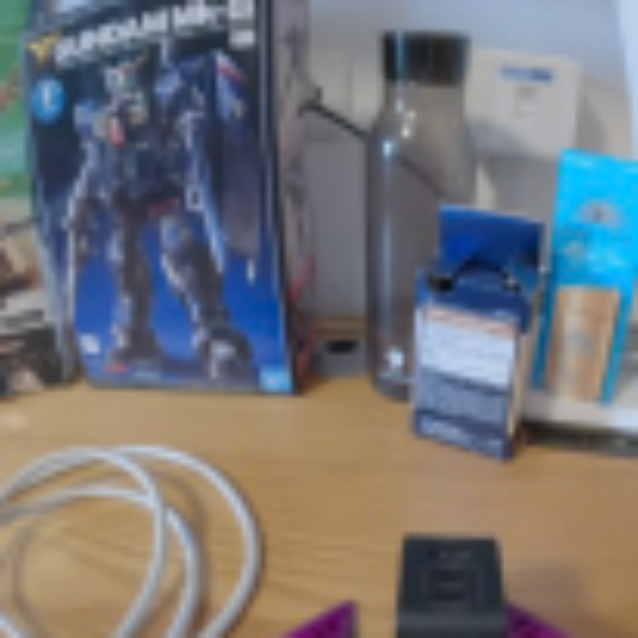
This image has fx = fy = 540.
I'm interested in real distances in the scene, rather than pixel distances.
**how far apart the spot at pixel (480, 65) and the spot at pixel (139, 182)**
0.266 m

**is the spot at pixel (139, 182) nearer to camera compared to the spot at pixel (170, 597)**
no

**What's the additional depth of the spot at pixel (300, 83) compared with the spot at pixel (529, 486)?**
0.050 m

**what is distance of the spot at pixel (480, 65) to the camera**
0.381 m

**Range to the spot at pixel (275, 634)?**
0.221 m

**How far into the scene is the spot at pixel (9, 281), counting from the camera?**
0.404 m

